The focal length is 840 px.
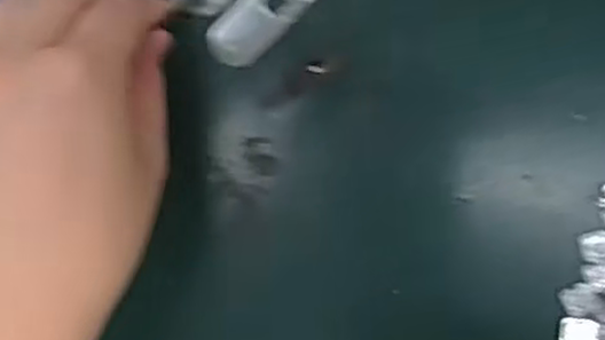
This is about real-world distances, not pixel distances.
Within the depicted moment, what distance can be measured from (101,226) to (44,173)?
23 mm

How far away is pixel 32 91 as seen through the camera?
8.64 inches

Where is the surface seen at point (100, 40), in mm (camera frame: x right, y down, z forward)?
(-57, -37, 234)

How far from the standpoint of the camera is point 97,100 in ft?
0.746

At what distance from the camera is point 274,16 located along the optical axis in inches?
12.19

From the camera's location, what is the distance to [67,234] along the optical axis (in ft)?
0.731

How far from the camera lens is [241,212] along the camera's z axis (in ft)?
1.278

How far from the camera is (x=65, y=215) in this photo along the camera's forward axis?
0.728 feet

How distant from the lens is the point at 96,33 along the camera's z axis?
235mm

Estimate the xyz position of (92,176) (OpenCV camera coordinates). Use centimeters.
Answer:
(-5.8, 0.2, 22.6)

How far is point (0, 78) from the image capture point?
0.724 feet

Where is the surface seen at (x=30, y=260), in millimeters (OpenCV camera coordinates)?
(-74, 24, 220)

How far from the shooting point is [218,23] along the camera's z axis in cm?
31.0
